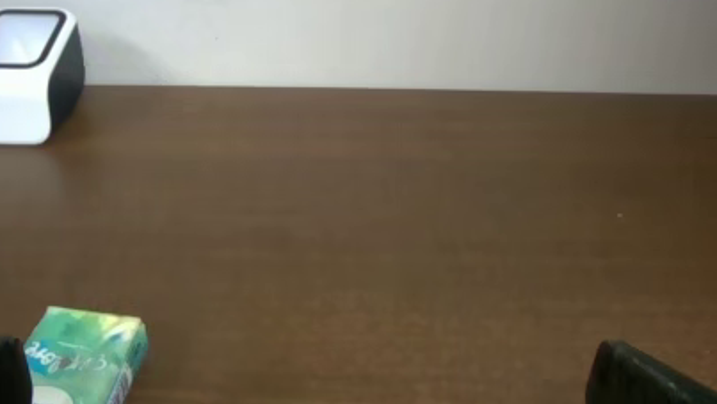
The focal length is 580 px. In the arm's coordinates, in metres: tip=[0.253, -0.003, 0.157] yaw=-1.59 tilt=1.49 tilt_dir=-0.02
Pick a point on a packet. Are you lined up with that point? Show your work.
Packet: pixel (84, 347)
Going straight down, the gripper lands: below the image
Offset right in the image ≈ -0.106 m
Offset up in the image ≈ 0.129 m
Image right, in the arm's axes = (cos(yaw), sin(yaw)) = (cos(-1.59), sin(-1.59)) = (-0.019, -1.000)
Image up, in the arm's axes = (-sin(yaw), cos(yaw)) = (1.000, -0.019)
Move = offset right * image right + offset up * image up = -0.106 * (-0.019, -1.000) + 0.129 * (1.000, -0.019) = (0.131, 0.104) m
New position = tip + move = (0.253, -0.003) + (0.131, 0.104) = (0.384, 0.101) m
Length of the move = sqrt(0.131^2 + 0.104^2) = 0.167 m
Lined up (within 0.02 m)? 0.167 >= 0.02, so no
